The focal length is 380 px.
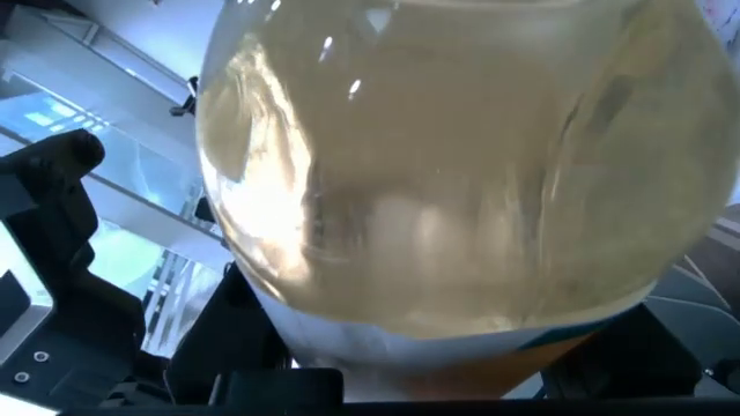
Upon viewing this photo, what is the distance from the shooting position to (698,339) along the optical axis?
92.1 cm

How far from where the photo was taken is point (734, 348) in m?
0.863

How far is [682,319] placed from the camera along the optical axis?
97.0 cm
